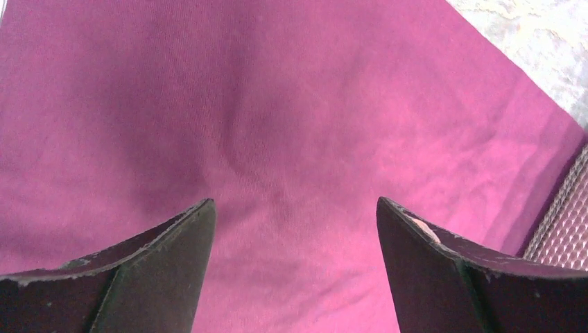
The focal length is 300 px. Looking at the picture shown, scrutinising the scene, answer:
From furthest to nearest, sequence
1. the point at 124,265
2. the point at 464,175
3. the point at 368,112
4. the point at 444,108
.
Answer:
the point at 464,175, the point at 444,108, the point at 368,112, the point at 124,265

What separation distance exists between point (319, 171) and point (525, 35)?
183 millimetres

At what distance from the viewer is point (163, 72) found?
135 millimetres

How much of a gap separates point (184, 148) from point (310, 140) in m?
0.069

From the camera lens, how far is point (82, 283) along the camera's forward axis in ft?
0.188

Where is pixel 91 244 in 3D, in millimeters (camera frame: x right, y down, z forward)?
(-101, 38, 145)

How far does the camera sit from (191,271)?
11.4cm

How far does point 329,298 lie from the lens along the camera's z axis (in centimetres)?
21.7

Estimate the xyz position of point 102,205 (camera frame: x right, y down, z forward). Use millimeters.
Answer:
(-94, 18, 142)

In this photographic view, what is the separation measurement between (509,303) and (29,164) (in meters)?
0.172

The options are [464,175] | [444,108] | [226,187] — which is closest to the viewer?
[226,187]

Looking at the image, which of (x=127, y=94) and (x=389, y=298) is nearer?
(x=127, y=94)

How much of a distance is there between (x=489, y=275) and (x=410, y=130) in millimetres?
150

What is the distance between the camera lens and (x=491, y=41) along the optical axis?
204mm

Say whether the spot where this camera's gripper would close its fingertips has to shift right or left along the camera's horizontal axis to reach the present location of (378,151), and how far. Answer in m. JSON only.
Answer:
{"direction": "right", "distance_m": 0.054}

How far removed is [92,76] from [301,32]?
0.098 metres

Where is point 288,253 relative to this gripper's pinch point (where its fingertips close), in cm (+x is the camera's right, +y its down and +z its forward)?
(-0.4, 3.6, 4.2)

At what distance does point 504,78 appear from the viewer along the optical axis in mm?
219

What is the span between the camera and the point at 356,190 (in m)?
0.197

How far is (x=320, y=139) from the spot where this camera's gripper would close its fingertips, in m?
0.046

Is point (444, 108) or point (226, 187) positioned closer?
point (226, 187)

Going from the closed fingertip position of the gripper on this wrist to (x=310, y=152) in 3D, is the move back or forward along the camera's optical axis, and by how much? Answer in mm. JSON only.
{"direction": "forward", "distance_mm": 26}

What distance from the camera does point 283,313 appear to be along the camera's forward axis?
204 millimetres

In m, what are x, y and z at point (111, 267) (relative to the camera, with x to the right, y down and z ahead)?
(-0.044, 0.024, 0.070)

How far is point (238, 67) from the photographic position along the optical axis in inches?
5.78

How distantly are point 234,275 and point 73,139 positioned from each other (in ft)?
0.363

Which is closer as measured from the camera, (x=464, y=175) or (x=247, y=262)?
(x=247, y=262)
